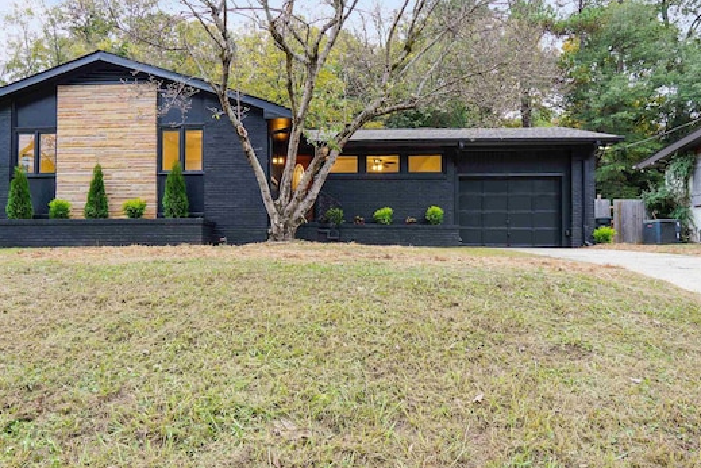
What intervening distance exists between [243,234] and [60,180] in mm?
4415

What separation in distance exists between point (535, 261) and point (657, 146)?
55.0ft

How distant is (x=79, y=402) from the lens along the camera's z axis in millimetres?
2287

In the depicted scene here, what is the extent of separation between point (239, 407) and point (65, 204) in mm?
9059

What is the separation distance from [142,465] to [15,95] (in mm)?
11173

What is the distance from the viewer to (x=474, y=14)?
8.07 meters

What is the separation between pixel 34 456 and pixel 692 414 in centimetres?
327

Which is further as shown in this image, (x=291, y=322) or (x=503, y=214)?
(x=503, y=214)

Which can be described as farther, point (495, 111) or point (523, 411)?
point (495, 111)

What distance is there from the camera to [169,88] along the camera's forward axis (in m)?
8.04

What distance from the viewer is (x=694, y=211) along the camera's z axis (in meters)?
14.1

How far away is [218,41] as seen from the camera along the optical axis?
6.75 meters

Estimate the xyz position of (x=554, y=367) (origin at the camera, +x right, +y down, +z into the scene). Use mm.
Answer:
(1230, 811, 2753)

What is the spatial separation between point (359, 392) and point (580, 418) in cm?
112

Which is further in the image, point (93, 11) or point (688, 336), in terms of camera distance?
point (93, 11)

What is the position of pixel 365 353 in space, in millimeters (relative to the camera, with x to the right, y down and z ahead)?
(89, 758, 2795)

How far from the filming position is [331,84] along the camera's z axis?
917 cm

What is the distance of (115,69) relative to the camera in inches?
388

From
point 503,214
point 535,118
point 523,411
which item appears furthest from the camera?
point 535,118

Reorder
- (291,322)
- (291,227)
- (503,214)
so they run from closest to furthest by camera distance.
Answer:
1. (291,322)
2. (291,227)
3. (503,214)

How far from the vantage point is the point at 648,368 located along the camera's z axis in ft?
9.22

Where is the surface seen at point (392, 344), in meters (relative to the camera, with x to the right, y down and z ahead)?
(0.27, 0.72, 2.90)

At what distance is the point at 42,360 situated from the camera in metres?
2.62
